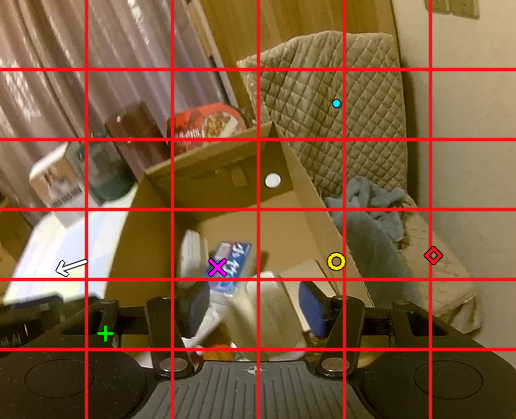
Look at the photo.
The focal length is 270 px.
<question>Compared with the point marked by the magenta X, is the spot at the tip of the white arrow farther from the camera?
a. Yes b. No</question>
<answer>a</answer>
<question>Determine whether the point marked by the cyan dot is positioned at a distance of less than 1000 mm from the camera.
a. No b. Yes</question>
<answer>b</answer>
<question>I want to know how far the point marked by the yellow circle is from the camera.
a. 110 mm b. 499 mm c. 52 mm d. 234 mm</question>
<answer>d</answer>
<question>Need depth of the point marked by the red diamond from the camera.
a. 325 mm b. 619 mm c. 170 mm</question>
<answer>b</answer>
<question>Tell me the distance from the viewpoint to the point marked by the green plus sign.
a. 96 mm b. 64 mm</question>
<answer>b</answer>
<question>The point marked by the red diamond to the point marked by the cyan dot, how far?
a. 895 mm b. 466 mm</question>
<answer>b</answer>
